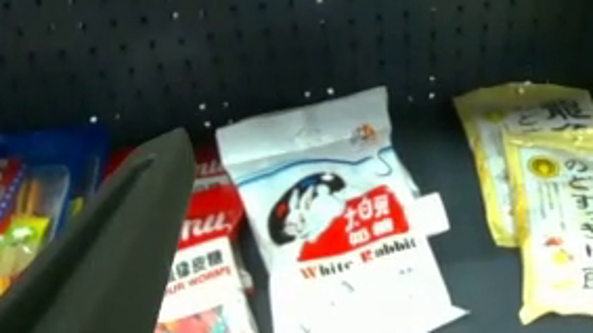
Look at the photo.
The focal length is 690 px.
Identify the one closer to the camera: point <384, 273> or point <344, 82>.
point <384, 273>

Which is farther away in this picture, point <206, 91> or point <409, 319>?
point <206, 91>

How far into the scene is point <399, 231>, counting from the camera?
51 cm

